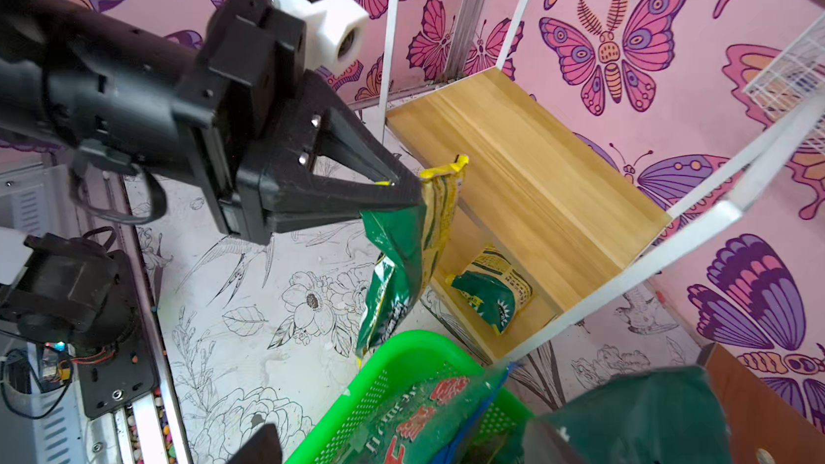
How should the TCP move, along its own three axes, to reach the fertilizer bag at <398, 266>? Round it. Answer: 0 inches left, then 0 inches up, then 4 inches forward.
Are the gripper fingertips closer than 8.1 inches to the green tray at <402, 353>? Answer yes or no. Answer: No.
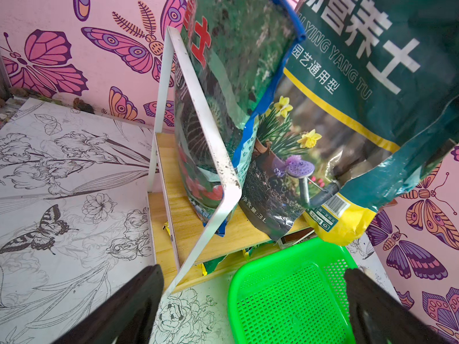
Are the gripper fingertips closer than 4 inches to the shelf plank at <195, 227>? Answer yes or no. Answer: No.
